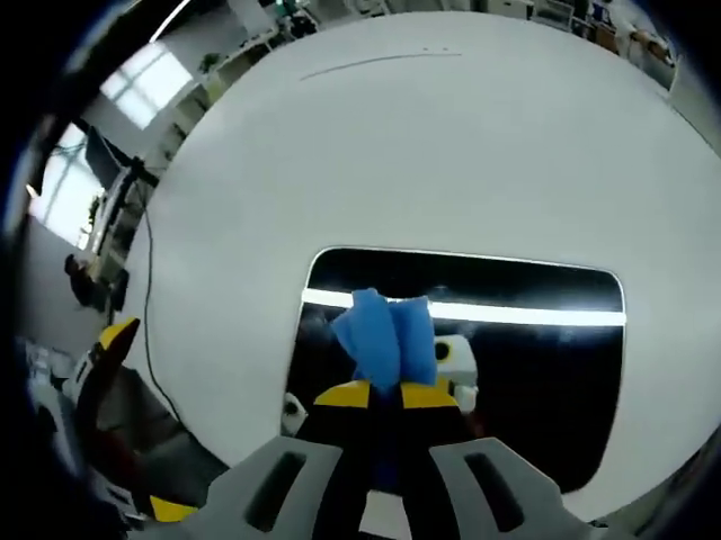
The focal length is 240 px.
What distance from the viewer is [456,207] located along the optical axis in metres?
0.153

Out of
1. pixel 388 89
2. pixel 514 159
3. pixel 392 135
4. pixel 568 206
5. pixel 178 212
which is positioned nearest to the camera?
pixel 568 206

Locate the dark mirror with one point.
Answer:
(541, 383)

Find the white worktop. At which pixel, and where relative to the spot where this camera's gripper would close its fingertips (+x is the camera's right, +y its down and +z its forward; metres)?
(451, 146), offset (0.054, -0.164, 0.044)

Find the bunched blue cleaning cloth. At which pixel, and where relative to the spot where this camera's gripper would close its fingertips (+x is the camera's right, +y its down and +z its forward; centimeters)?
(386,341), offset (-0.5, -2.5, -2.1)

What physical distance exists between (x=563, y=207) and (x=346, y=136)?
20.7cm

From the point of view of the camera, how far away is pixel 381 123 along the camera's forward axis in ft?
0.666

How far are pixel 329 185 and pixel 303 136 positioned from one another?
101 millimetres

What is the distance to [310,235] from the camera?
17.9cm

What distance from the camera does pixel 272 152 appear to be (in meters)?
0.240

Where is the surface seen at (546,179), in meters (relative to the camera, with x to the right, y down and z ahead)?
(0.137, -0.076, 0.140)

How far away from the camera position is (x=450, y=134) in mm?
176

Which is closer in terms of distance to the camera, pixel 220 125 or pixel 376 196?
pixel 376 196

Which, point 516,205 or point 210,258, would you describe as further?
point 210,258

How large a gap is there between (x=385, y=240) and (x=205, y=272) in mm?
195

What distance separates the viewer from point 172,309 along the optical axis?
212 millimetres

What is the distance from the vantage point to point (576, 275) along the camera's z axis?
0.111 metres

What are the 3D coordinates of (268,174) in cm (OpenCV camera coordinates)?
(-11.4, -11.0, 22.4)

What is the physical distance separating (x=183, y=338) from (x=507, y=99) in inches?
17.49

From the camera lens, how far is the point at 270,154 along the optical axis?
23.9 cm
